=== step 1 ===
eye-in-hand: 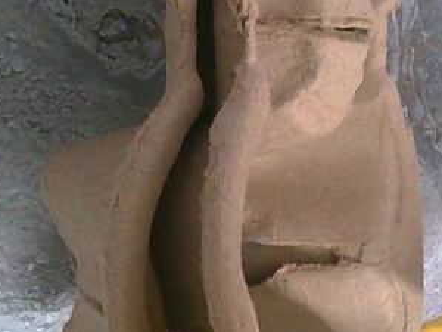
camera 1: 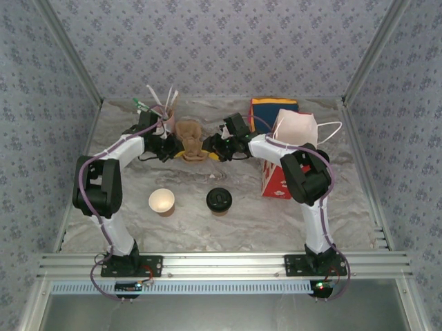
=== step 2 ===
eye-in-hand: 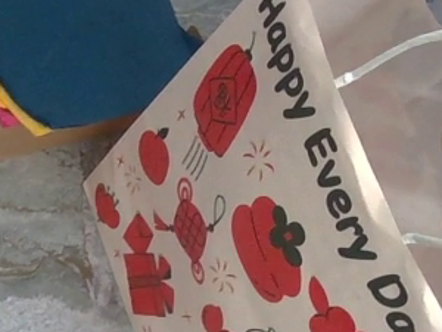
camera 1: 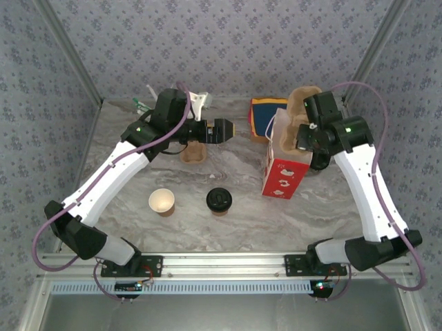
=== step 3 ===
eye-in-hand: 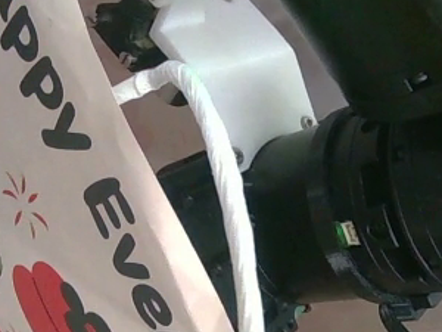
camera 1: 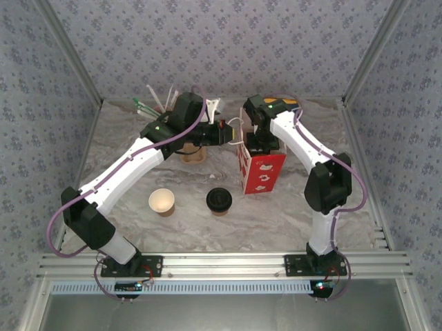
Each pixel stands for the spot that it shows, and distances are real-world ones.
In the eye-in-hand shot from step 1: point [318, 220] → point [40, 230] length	0.07 m
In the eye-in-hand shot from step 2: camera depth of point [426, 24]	0.33 m
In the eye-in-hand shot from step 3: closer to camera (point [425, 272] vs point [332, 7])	Point [332, 7]
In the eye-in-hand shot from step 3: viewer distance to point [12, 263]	0.19 m
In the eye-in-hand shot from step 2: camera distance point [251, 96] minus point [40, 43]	-0.15 m
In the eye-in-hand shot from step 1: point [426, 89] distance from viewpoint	0.24 m
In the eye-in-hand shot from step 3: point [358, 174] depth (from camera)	0.15 m
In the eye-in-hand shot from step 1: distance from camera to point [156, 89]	0.16 m
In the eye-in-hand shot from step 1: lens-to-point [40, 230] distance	0.14 m
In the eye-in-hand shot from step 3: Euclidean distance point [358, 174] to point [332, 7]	0.05 m
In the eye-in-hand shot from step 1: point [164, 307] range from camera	0.10 m
